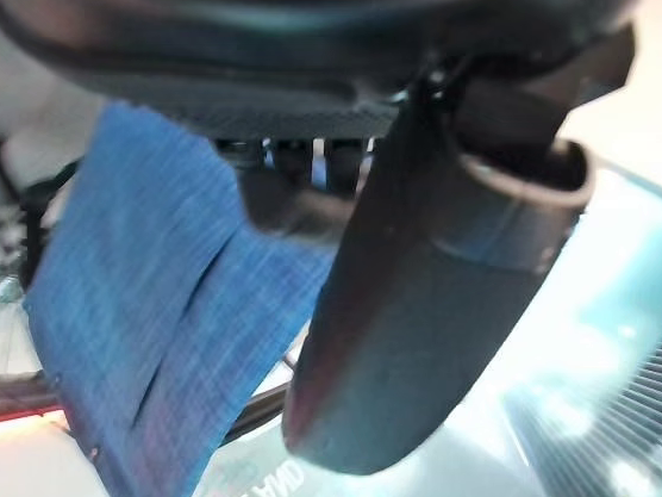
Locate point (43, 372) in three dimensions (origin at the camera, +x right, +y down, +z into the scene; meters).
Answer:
(-0.382, 0.165, 0.474)

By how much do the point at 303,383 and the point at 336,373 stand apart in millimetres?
12

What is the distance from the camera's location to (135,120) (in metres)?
0.404

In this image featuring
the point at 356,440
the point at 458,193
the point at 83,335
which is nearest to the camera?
the point at 458,193

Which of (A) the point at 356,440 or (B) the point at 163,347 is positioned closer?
(A) the point at 356,440

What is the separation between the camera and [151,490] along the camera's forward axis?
1.158 feet

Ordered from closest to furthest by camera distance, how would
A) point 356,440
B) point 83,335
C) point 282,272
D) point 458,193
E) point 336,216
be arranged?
point 458,193 < point 356,440 < point 336,216 < point 282,272 < point 83,335

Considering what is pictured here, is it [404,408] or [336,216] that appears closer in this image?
[404,408]

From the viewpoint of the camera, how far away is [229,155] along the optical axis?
104 millimetres

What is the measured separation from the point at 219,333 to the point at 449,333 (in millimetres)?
290

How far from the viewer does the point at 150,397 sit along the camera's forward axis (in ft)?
1.179

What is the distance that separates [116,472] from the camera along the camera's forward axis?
0.381 meters

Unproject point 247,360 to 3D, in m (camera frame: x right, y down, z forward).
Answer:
(-0.070, 0.094, 0.300)

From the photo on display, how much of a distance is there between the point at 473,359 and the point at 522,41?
0.155 ft

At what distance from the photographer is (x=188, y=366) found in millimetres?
333

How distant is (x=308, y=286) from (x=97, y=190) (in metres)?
0.314

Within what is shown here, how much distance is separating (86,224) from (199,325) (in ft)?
0.742

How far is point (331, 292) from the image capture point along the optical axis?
0.068 meters

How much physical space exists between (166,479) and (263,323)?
19.9 cm

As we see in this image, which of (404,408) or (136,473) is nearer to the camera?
(404,408)

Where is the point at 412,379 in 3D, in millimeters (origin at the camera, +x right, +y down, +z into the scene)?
(15, 24, 64)

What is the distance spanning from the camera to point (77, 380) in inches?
16.92

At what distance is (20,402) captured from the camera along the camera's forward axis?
0.446 m
